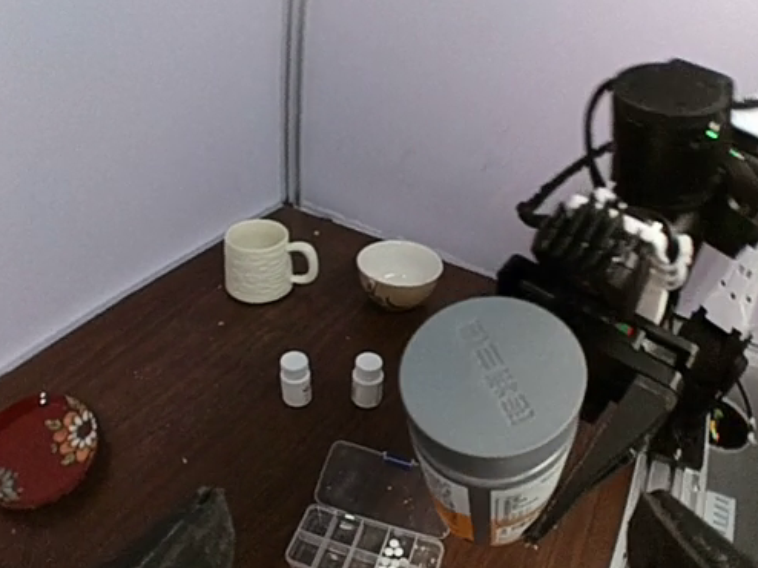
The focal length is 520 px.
### Which way should I jog the tool to line it up with the grey cap, left or right? Tell me briefly.
Confirmed: right.

### Estimate the vertical offset, in the gripper's frame, from the end-effector axis to the grey cap. Answer in a sentence.
You need 0.2 inches up.

### How far is the grey cap in front of your fingers, counting only the gripper's forward direction? Tell me briefly.
Close to 1.8 inches.

